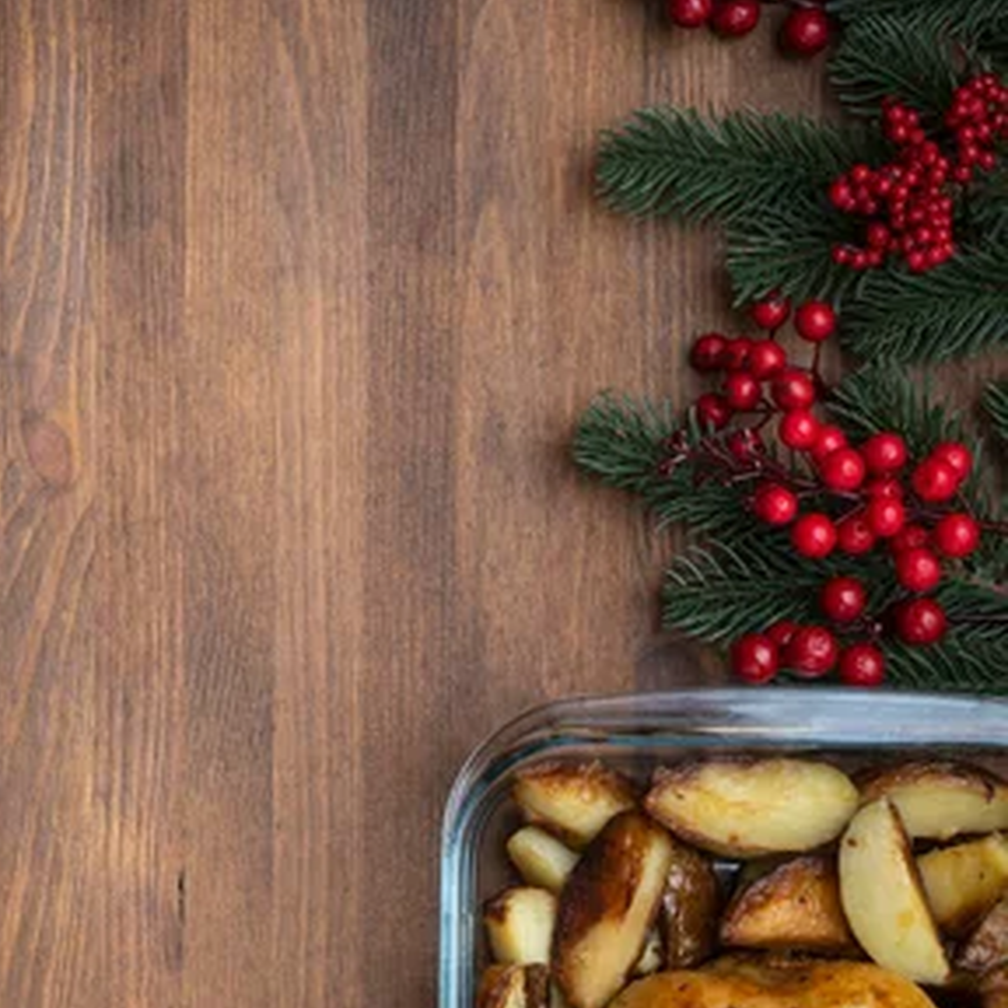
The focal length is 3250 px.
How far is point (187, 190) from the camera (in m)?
1.12
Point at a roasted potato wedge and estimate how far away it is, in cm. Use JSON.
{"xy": [610, 911], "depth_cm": 102.5}
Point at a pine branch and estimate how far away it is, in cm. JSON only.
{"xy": [719, 162], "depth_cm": 109.5}
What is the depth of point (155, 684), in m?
1.13
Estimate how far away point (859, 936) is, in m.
1.02
